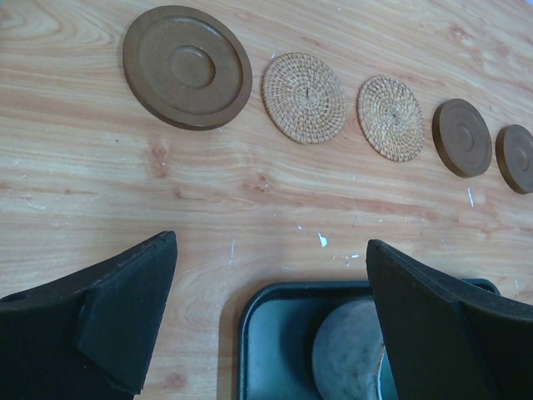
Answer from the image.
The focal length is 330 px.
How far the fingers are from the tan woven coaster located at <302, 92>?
0.225 m
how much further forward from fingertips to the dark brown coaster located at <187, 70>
0.181 m
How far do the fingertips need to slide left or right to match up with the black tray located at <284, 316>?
0.011 m right
